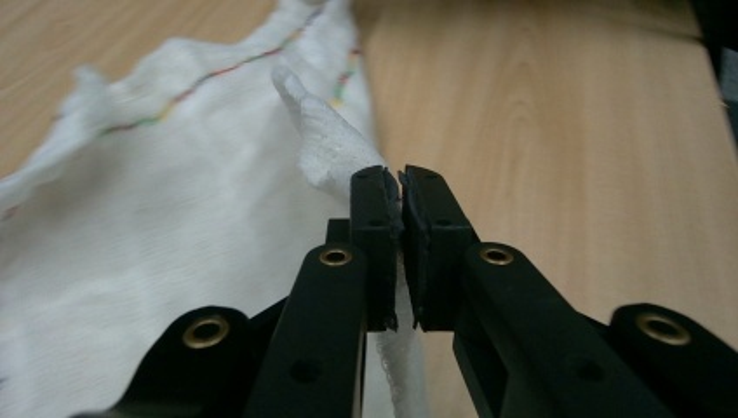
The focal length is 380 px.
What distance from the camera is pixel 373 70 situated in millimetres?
237

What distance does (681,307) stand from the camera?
16.2 cm

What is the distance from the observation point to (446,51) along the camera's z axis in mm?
250

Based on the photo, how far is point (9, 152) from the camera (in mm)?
196

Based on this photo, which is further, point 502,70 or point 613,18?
point 613,18

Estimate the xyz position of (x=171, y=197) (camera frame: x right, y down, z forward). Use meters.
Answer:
(-0.096, -0.006, 0.183)

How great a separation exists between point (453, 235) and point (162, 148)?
0.179 meters

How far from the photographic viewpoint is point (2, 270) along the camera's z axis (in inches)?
6.41

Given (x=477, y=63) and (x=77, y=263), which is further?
(x=477, y=63)

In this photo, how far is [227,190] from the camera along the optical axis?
7.27 inches

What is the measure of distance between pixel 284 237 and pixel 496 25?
0.216 m

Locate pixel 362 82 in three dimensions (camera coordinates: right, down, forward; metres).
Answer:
(-0.004, -0.076, 0.225)

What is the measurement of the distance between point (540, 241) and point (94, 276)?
200 millimetres

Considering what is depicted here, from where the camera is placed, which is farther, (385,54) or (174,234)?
(385,54)

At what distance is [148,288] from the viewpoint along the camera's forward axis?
159 mm

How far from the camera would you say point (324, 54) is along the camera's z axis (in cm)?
23.1

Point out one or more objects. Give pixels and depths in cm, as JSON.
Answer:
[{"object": "white cloth", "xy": [155, 216], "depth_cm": 17.8}]

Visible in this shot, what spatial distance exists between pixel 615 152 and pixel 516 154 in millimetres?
56
